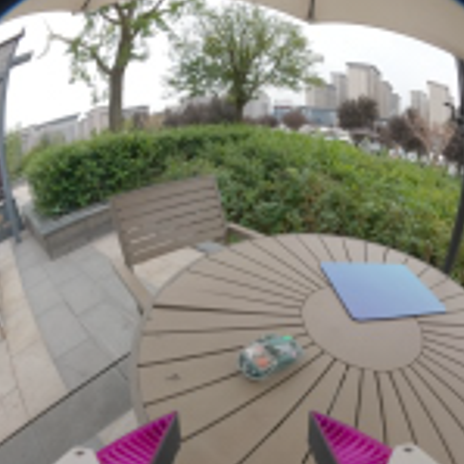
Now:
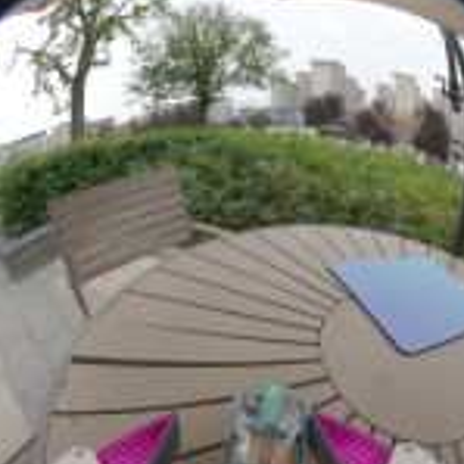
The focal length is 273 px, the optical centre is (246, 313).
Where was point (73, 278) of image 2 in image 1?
[128, 259]
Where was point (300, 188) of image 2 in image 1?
[324, 195]
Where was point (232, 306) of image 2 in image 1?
[253, 285]
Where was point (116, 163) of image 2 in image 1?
[154, 156]
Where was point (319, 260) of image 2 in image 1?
[315, 260]
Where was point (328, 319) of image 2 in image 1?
[310, 296]
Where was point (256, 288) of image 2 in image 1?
[270, 275]
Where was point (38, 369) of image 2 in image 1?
[76, 337]
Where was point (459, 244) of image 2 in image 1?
[450, 257]
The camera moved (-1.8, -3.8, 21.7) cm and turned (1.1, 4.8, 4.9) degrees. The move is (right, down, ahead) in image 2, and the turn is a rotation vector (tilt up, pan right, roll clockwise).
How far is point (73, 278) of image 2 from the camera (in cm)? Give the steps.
Match in image 1: (128, 259)
Lens distortion: too large to triangulate
Depth by eye ≈ 70.7 cm
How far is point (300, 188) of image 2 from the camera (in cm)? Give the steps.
Match in image 1: (324, 195)
Lens distortion: too large to triangulate
Depth by eye ≈ 173.6 cm
